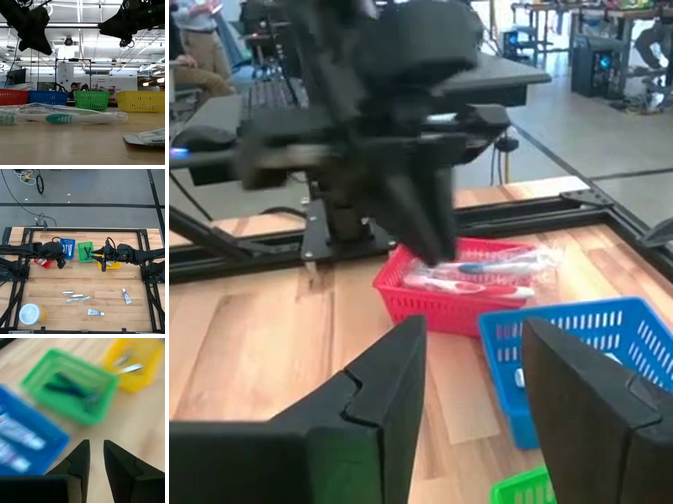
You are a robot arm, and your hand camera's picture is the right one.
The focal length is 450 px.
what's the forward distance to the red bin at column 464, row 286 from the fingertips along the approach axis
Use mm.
314
